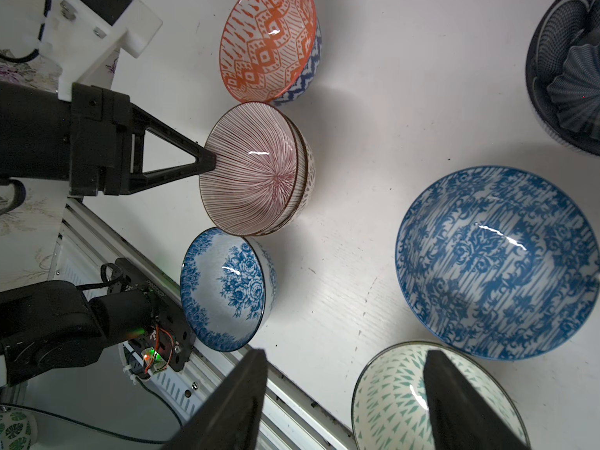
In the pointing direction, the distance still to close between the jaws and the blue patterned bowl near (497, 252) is 11.2 cm.
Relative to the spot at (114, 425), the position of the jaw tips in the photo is higher.
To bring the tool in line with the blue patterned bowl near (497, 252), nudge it right.
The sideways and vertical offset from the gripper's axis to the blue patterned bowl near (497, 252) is 12.5 cm right and 3.0 cm down.
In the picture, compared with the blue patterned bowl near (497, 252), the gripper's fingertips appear lower.
